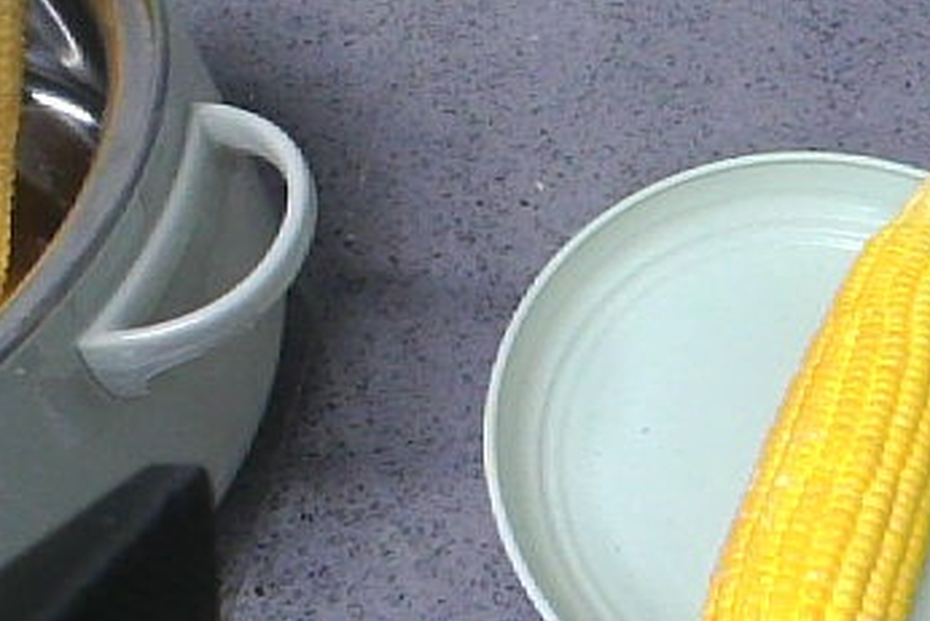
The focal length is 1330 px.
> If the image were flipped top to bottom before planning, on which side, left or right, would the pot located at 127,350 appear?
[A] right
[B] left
B
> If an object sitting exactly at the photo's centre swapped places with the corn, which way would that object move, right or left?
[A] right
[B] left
A
